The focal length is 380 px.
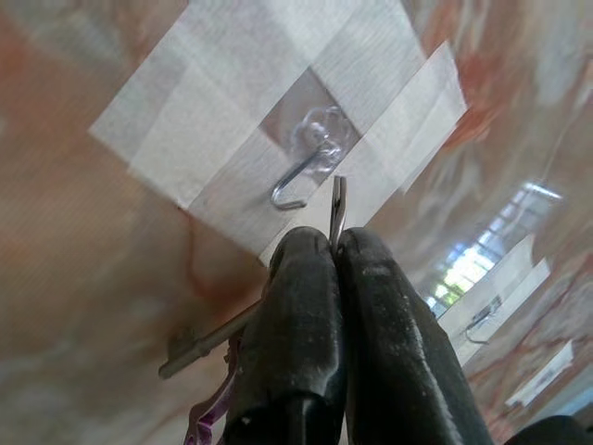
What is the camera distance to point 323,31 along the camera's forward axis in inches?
4.02

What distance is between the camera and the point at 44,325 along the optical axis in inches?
4.08

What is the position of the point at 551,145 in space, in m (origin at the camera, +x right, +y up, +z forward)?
(0.128, 0.037, 0.183)

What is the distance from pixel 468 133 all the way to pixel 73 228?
14.3cm

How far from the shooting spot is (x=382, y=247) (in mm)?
83

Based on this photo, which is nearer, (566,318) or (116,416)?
(116,416)

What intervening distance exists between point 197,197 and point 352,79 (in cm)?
5.9

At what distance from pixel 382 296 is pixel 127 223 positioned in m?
0.072

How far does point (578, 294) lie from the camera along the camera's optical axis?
32.9 centimetres

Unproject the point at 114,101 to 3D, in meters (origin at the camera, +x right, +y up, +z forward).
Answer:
(-0.042, 0.028, 0.086)

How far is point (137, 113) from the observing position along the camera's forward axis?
3.54 inches

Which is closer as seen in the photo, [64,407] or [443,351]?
[443,351]

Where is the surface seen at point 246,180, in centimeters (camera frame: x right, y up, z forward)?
(-1.4, 1.2, 11.3)

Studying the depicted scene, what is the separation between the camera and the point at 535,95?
0.157 metres

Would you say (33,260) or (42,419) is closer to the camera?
(33,260)

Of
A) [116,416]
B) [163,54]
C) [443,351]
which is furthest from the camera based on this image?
[116,416]

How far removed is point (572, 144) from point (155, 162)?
8.10 inches

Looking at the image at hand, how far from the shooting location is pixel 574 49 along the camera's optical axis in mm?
153

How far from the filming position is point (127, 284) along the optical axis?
11.0 centimetres

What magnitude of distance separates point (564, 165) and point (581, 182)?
30 mm

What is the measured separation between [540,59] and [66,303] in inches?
7.42

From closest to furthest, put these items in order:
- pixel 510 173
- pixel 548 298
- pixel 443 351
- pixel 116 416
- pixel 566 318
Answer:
pixel 443 351 < pixel 116 416 < pixel 510 173 < pixel 548 298 < pixel 566 318

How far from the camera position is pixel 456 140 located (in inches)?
5.82
